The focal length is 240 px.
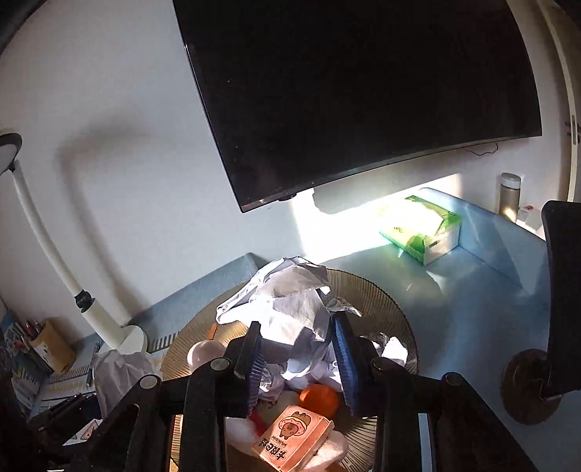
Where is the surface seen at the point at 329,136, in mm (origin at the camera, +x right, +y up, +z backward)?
(49, 129, -290)

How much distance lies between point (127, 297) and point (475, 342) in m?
0.60

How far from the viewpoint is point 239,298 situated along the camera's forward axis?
0.12 m

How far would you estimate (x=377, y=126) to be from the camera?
0.30 metres

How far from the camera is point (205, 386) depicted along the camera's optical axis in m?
0.06

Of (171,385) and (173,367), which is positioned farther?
(173,367)

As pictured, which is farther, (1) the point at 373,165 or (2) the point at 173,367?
(1) the point at 373,165

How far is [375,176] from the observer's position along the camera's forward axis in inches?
17.67

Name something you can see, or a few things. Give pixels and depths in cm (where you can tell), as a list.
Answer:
- dark monitor (354, 89): 27.1 cm
- pink cartoon box (295, 439)
- crumpled white paper (291, 308): 10.4 cm
- orange fruit (320, 400)

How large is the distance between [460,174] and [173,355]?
2.340ft

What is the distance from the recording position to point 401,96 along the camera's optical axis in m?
0.29

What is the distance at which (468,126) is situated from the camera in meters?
0.33

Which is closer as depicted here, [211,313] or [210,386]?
[210,386]

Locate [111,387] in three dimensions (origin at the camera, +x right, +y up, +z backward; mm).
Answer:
(-299, -237, -250)

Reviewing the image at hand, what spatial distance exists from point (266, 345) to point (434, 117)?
0.41m

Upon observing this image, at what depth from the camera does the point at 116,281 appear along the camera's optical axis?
1.276 feet

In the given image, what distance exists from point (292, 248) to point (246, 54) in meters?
0.35

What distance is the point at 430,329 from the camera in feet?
0.81
